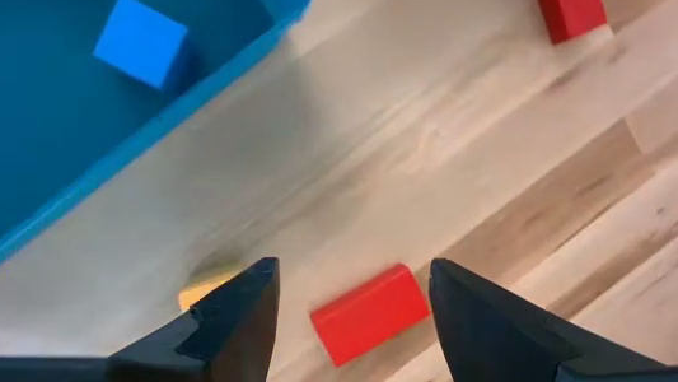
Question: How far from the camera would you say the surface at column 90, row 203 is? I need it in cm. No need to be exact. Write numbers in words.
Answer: twenty centimetres

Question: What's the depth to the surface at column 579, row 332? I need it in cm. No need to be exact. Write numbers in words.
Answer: seven centimetres

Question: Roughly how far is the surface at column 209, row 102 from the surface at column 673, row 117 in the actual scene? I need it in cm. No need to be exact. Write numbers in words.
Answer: twenty-eight centimetres

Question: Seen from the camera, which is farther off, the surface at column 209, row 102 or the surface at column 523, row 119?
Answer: the surface at column 523, row 119

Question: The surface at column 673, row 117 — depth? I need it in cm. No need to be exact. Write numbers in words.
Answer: twenty-six centimetres

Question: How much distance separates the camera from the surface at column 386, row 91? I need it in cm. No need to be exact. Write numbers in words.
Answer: twenty-three centimetres

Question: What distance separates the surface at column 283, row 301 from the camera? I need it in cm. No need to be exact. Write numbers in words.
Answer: twenty-two centimetres

